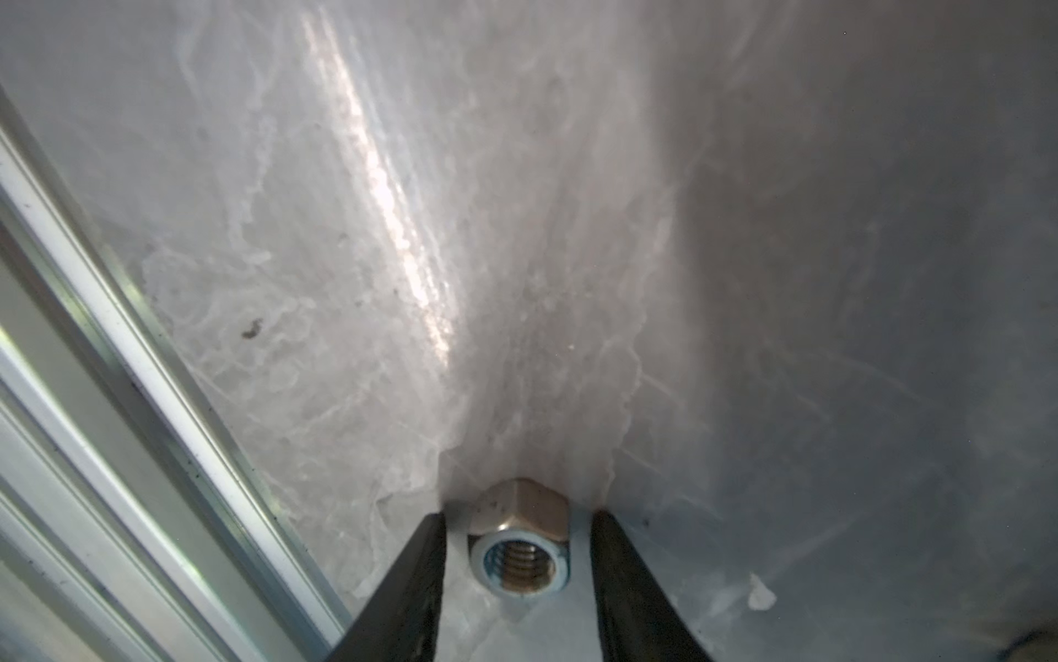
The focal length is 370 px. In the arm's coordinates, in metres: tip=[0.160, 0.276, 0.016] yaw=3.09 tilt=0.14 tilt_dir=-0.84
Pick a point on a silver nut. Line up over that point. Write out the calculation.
Silver nut: at (520, 552)
Where the gripper would land: (512, 532)
Error right in the image ~ 0.002 m
Error up in the image ~ 0.000 m
Image right, in the arm's axes = (cos(yaw), sin(yaw)) = (cos(3.09), sin(3.09)) = (-0.999, 0.052)
Image up, in the arm's axes = (-sin(yaw), cos(yaw)) = (-0.052, -0.999)
Move = error right * image right + error up * image up = 0.002 * (-0.999, 0.052) + 0.000 * (-0.052, -0.999) = (-0.002, 0.000) m
Target = tip + move = (0.160, 0.276) + (-0.002, 0.000) = (0.158, 0.276) m
Length of the move = sqrt((-0.002)**2 + 0.000**2) = 0.002 m
Lined up to begin with (within 0.02 m)? 0.002 < 0.02, so yes
